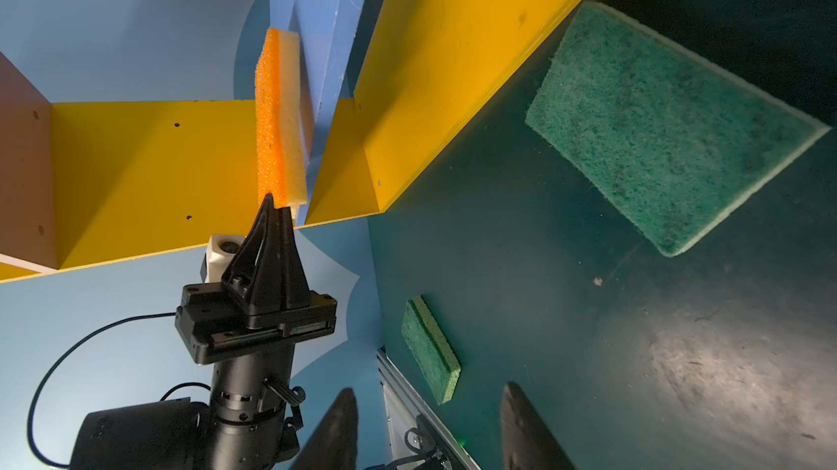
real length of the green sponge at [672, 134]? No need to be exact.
~0.11 m.
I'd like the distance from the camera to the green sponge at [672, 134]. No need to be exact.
~0.15 m.
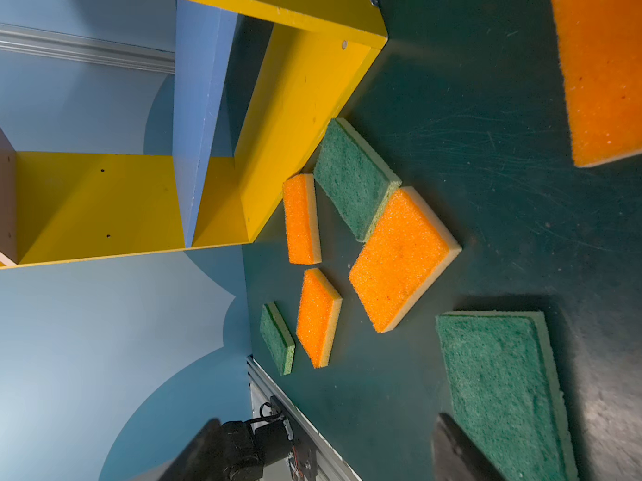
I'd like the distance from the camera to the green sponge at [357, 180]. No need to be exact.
~0.31 m.
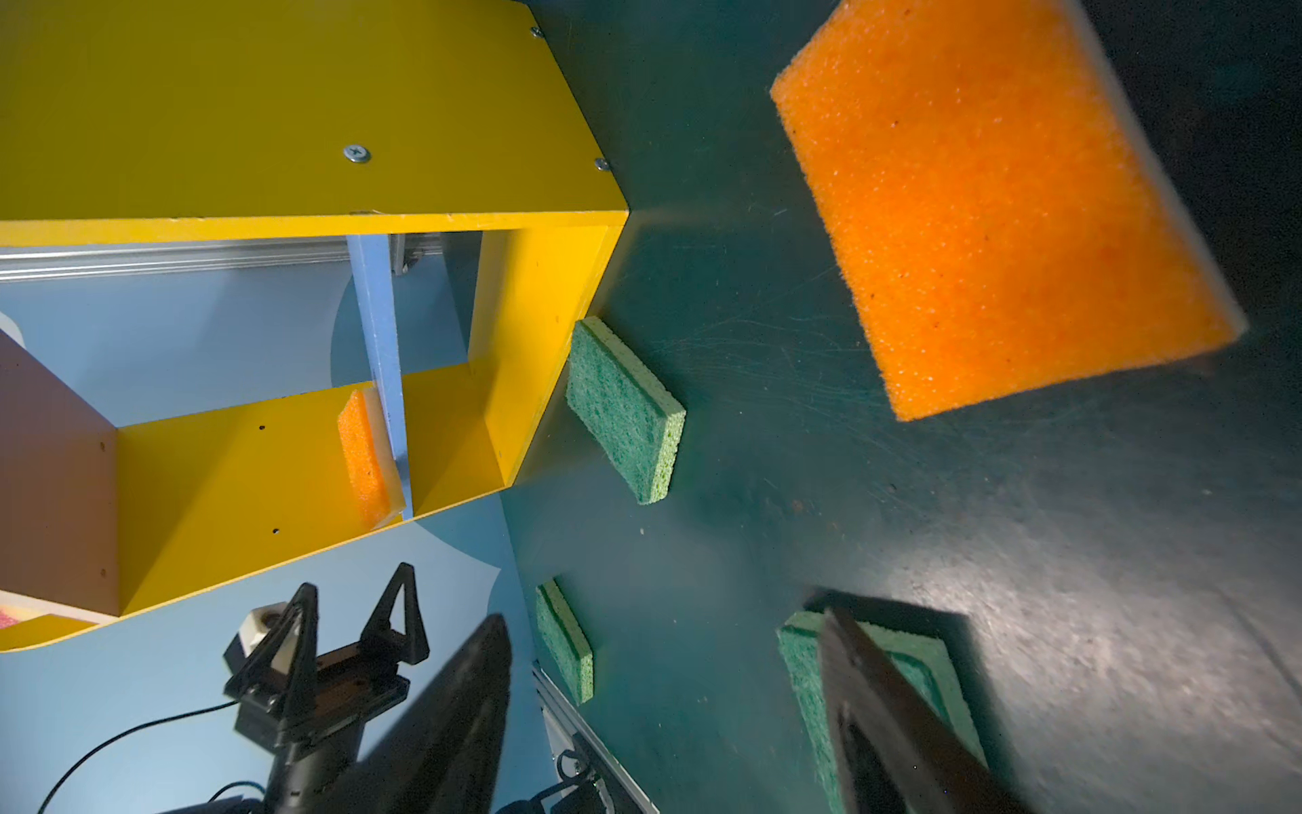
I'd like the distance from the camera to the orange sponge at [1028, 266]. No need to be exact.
~0.11 m.
